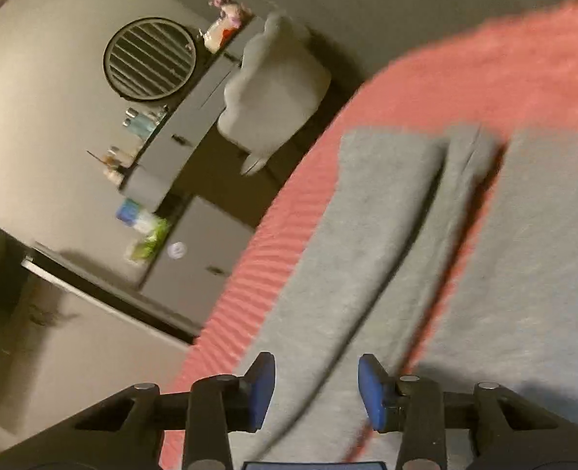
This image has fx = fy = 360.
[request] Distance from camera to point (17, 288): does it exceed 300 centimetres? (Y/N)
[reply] N
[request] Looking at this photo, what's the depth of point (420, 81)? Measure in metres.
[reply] 0.339 metres
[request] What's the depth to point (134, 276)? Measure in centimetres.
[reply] 156.0 centimetres
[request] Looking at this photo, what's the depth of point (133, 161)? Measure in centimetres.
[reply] 127.9 centimetres
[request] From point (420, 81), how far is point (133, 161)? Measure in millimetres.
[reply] 1188 millimetres
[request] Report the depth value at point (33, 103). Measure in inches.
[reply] 52.5 inches
